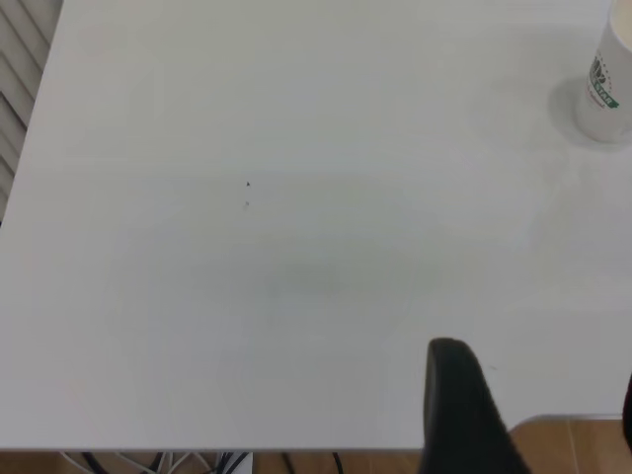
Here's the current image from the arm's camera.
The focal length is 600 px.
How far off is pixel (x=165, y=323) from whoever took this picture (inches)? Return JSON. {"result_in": 19.3}
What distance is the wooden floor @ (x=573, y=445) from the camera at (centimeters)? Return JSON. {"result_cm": 121.7}
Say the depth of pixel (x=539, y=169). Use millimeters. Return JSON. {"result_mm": 559}
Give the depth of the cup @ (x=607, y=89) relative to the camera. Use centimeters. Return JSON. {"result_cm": 51.5}
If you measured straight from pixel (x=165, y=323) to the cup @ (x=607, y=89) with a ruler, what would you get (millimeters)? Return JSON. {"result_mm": 417}
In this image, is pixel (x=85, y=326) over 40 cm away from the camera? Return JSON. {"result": true}
